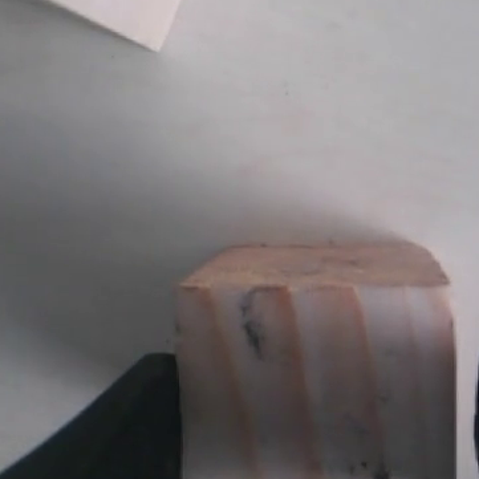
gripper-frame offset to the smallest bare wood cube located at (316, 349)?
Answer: 0.003 m to the left, 0.012 m up and 0.002 m back, gripper frame.
